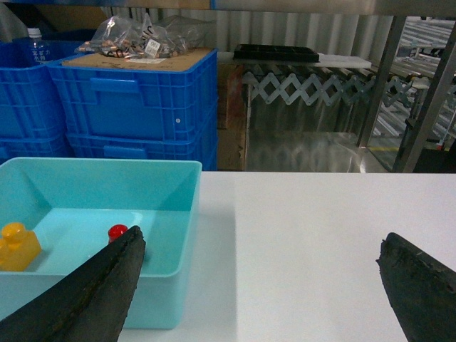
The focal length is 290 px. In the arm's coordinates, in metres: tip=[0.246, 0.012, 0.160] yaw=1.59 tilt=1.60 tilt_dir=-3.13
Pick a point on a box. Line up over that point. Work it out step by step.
Box: at (163, 285)
Going straight down, the gripper lands: below the picture
Gap right in the picture: about -0.075 m
Gap up in the picture: about 0.115 m
Picture right, in the arm's axes = (cos(yaw), sin(yaw)) = (cos(1.59), sin(1.59)) = (-0.019, 1.000)
Picture up, in the arm's axes = (-sin(yaw), cos(yaw)) = (-1.000, -0.019)
Move = gap right * picture right + gap up * picture up = -0.075 * (-0.019, 1.000) + 0.115 * (-1.000, -0.019) = (-0.114, -0.077) m
Target = tip + move = (0.246, 0.012) + (-0.114, -0.077) = (0.132, -0.065) m
Length of the move = sqrt((-0.114)^2 + (-0.077)^2) = 0.138 m
Lined up to begin with (within 0.02 m)? 0.138 >= 0.02, so no
